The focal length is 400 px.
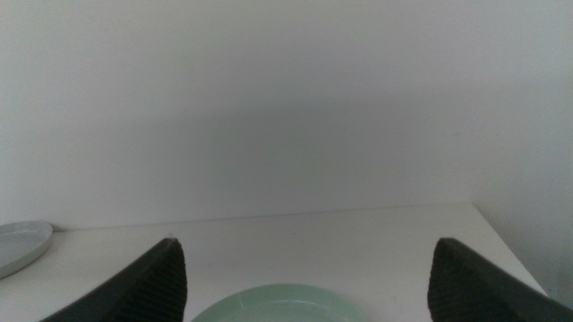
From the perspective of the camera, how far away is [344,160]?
63.1cm

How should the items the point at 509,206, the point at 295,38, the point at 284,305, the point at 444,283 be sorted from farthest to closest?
the point at 509,206 → the point at 295,38 → the point at 284,305 → the point at 444,283

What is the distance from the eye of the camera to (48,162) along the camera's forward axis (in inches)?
26.38

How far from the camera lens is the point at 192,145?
2.102 feet

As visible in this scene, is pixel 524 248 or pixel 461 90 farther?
pixel 524 248

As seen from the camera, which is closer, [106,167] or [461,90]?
[461,90]

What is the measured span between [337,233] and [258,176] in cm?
15.6

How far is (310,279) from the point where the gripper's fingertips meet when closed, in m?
0.385

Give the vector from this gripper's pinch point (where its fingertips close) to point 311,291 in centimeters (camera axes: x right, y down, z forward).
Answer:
(2.6, 10.8, 32.4)

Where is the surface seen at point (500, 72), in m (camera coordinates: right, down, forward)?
(0.309, -0.128, 0.570)

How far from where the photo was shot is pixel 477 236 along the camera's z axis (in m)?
0.539

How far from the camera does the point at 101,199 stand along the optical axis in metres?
0.686

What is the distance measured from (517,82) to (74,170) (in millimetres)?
694

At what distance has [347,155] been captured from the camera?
628 millimetres

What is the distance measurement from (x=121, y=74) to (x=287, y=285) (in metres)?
0.400

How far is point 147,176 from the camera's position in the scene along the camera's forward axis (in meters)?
0.665

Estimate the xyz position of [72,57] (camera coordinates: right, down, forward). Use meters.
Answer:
(-0.311, -0.158, 0.609)

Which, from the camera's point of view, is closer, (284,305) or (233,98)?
(284,305)

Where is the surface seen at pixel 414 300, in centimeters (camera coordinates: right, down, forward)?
(14.1, 14.5, 42.8)

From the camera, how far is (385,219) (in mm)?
616

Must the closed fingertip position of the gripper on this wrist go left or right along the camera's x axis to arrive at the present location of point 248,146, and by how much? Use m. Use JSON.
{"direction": "left", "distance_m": 0.058}

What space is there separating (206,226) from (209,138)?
0.147 metres

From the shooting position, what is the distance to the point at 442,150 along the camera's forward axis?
61.5 centimetres

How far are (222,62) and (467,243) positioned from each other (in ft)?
1.375

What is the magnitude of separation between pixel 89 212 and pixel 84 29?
302 mm

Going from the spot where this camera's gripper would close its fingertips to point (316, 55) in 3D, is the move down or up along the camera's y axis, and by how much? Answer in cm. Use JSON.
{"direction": "up", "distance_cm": 18.6}

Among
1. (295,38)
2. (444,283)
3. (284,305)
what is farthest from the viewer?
(295,38)
